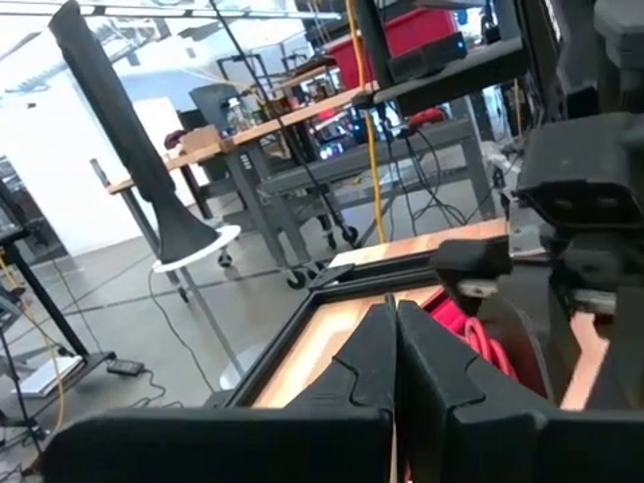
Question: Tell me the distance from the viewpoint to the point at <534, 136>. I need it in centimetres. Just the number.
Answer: 18.9

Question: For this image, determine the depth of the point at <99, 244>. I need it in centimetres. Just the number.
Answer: 546.6

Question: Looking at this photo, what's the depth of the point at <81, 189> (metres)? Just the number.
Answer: 5.272

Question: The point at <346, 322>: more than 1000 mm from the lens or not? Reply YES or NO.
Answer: NO

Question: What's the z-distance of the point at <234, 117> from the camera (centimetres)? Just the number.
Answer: 250.5

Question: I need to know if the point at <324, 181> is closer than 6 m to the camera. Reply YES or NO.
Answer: YES

